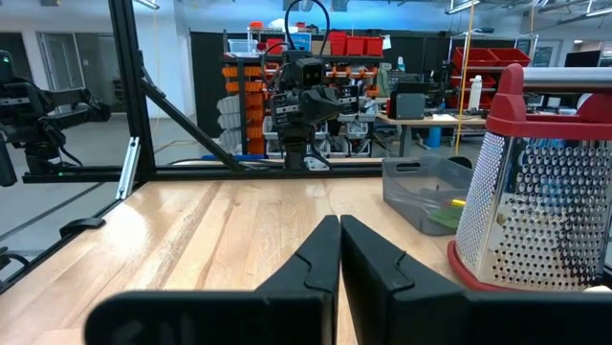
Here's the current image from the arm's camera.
how far between the point at (557, 22) and the point at (565, 138)
[A] 1.96 metres [B] 5.35 metres [C] 8.84 metres [D] 3.24 metres
B
Tell me if the point at (342, 311) is beyond 0.17 metres from the camera.
[A] No [B] Yes
B
How far does the point at (400, 14) lie from the point of view of this shot?
[A] 5.34 metres [B] 3.76 metres
B
need distance the point at (581, 189) to the point at (63, 17)
[A] 9.85 metres [B] 5.31 metres
B
Camera distance of the point at (581, 189)?
[A] 0.47 metres [B] 0.31 metres [C] 0.72 metres [D] 0.21 metres
B
Checking: how far is the point at (176, 44) from my camera right now?
[A] 4.07 metres [B] 2.33 metres [C] 1.33 metres
A
I need to know which of the point at (565, 138) and the point at (557, 22) is farther from the camera.
[A] the point at (557, 22) [B] the point at (565, 138)
A
What's the distance to the point at (63, 17) from the camera position?
[A] 2.13 metres [B] 3.89 metres [C] 1.17 metres [D] 0.64 metres
B
